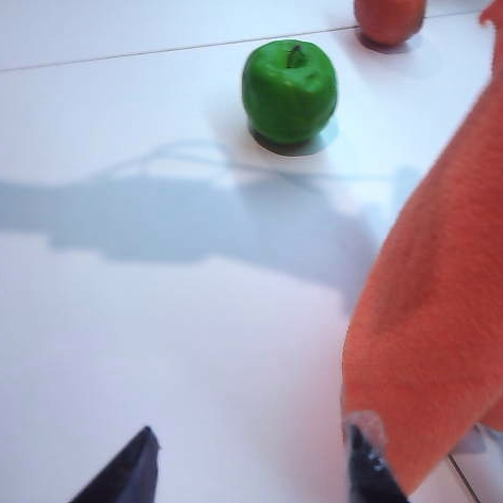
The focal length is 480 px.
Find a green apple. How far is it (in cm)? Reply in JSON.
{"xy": [288, 88], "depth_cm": 37.1}
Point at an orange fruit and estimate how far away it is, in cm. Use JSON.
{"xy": [389, 13], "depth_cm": 47.7}
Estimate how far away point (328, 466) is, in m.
0.285
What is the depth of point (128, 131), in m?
0.413
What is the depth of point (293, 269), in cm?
35.7
